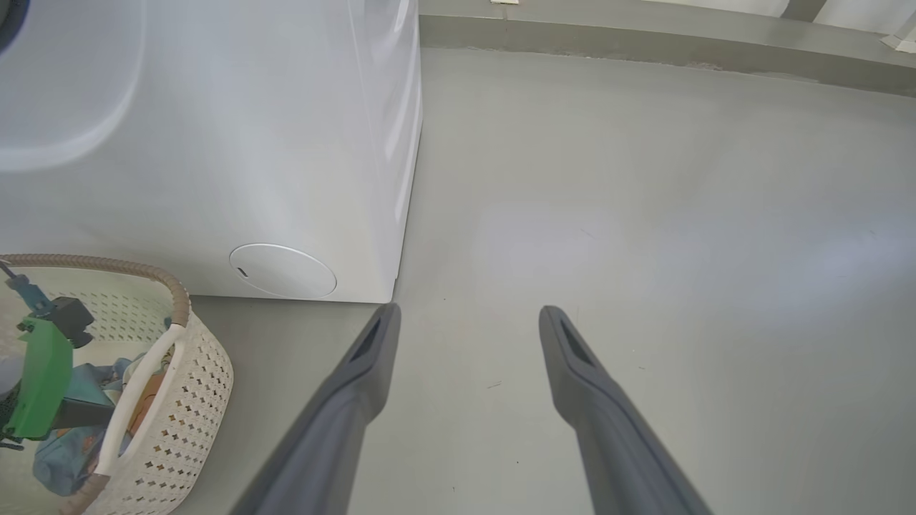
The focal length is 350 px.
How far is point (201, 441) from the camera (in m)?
0.307
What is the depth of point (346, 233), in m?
0.309
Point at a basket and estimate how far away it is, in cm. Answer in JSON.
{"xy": [194, 400], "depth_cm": 29.2}
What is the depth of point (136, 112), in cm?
21.3
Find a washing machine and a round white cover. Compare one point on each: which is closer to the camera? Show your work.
Washing machine: pixel (215, 144), depth: about 23.3 cm
Round white cover: pixel (283, 270), depth: about 36.0 cm
Depths: 23.3 < 36.0
Closer: washing machine
